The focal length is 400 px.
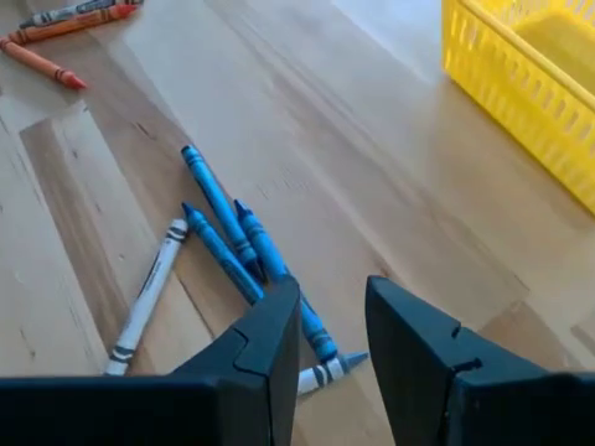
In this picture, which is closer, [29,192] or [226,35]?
[29,192]

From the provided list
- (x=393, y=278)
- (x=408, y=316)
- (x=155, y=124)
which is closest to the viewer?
(x=408, y=316)

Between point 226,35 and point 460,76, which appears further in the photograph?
point 226,35

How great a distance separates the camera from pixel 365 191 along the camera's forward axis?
0.693 feet

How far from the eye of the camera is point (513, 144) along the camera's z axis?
0.705 feet

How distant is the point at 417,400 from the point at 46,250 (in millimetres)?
210

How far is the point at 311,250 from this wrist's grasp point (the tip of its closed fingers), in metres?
0.090

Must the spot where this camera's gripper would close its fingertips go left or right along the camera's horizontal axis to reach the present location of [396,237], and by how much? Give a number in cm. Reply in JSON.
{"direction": "right", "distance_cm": 3.7}

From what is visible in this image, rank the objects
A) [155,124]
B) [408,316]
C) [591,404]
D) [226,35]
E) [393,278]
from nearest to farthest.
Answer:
[591,404]
[408,316]
[393,278]
[155,124]
[226,35]

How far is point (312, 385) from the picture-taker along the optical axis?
0.168 metres

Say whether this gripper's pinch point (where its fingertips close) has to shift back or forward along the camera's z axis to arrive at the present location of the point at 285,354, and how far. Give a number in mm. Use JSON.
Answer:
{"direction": "back", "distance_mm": 40}

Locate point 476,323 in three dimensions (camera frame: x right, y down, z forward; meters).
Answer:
(0.079, 0.045, 0.176)

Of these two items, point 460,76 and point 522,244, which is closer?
point 522,244

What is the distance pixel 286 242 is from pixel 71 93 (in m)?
0.183

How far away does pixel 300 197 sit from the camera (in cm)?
21.3

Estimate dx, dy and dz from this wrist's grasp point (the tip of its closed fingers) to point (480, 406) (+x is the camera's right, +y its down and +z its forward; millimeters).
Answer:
(12, 6, -58)

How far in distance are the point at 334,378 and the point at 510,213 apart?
118mm

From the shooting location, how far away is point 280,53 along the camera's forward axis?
0.861ft

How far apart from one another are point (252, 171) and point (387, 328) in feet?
0.503

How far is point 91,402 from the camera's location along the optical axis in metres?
0.034

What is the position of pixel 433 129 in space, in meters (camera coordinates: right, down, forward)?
(0.076, -0.053, 0.225)

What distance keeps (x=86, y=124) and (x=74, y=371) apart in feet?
0.487

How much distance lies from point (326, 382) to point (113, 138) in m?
0.187

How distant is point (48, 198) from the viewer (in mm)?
228

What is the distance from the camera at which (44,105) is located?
0.261m

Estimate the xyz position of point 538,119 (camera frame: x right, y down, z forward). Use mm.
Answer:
(114, -49, 187)

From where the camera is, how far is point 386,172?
0.705ft
